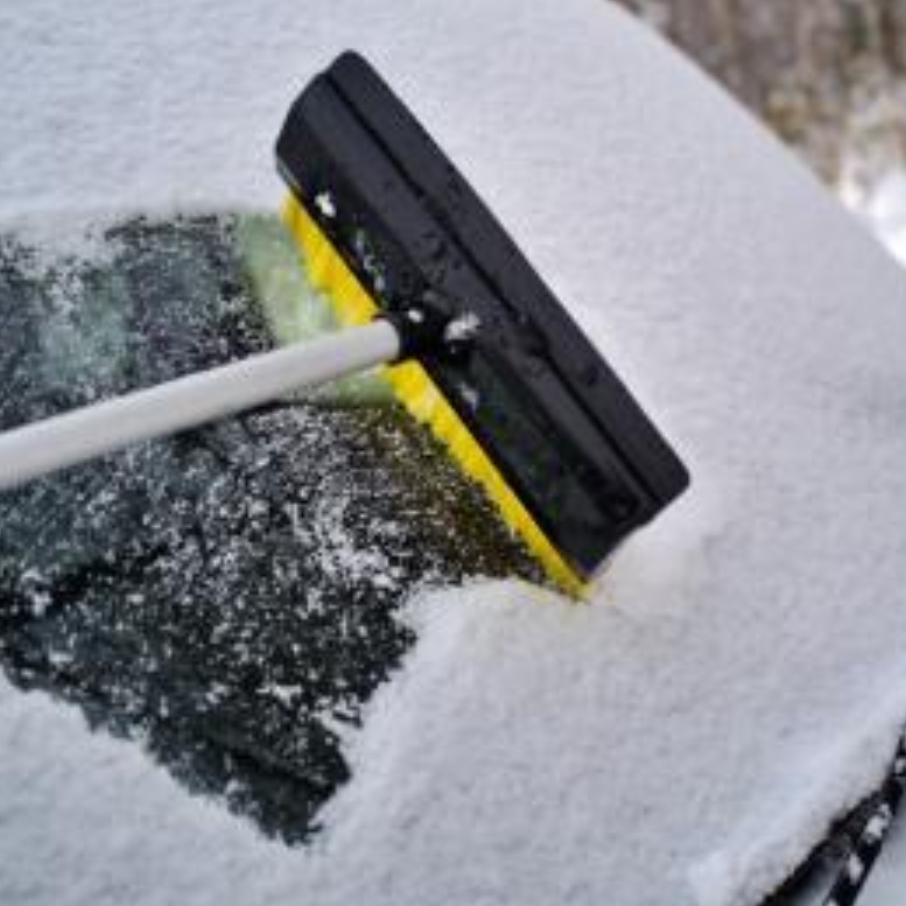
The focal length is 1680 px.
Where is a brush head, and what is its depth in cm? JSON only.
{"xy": [487, 327], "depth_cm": 73.9}
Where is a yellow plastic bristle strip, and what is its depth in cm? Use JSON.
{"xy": [421, 393], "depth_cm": 78.5}
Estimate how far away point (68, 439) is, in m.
0.639
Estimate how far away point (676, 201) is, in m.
0.941
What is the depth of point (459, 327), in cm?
73.6
